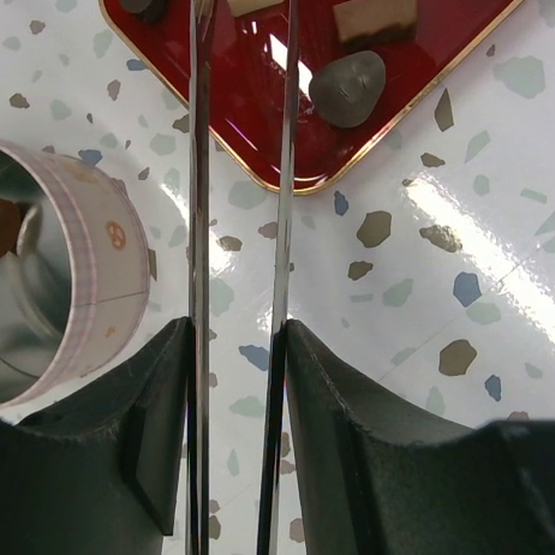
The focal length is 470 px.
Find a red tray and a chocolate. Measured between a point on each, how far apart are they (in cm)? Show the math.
Red tray: pixel (460, 9), depth ≈ 20.6 cm
Chocolate: pixel (345, 89), depth ≈ 20.2 cm
Gap across the image ≈ 6.4 cm
Depth gap = 20.6 − 20.2 = 0.4 cm
Total distance = √(gap across the image² + depth gap²) = √(6.4² + 0.4²) = 6.4 cm
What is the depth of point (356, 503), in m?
0.061
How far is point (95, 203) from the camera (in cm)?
23.3
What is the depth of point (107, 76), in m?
0.265
